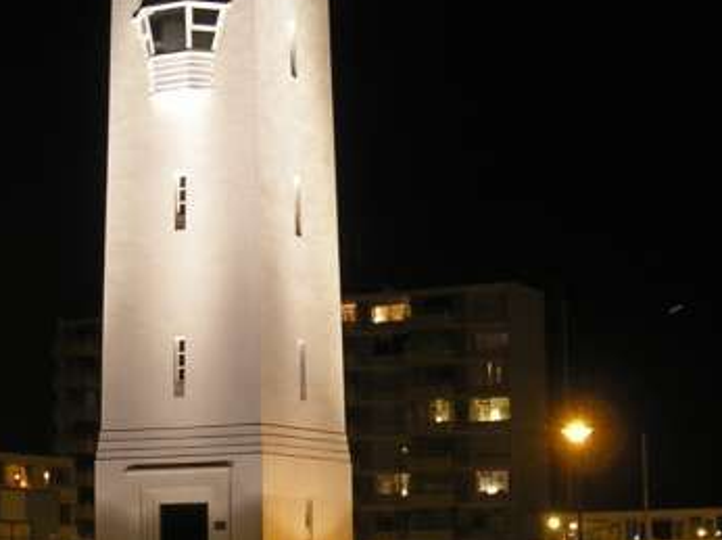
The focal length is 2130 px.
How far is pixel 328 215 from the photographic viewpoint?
2233 inches

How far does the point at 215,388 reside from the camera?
174 ft

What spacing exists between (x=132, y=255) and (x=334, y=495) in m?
8.32

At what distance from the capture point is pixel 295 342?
178 feet

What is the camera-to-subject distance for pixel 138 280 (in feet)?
178

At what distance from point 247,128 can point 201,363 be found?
19.6 ft

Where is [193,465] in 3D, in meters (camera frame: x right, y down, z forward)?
(-4.16, 4.85, 52.94)

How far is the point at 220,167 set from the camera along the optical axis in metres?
53.2

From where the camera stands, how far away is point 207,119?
5347cm

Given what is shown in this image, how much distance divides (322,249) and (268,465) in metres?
6.68

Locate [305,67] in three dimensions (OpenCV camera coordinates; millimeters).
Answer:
(-1443, -5286, 55575)

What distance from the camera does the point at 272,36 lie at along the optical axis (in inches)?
2122

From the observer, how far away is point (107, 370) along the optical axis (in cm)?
5412

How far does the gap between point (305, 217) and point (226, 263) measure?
10.4 feet

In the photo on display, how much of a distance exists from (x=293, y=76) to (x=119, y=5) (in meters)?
4.89

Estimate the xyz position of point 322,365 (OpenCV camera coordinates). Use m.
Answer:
(-1.02, 2.50, 56.00)

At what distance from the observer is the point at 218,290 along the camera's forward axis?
53.2m

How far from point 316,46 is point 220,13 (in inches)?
144
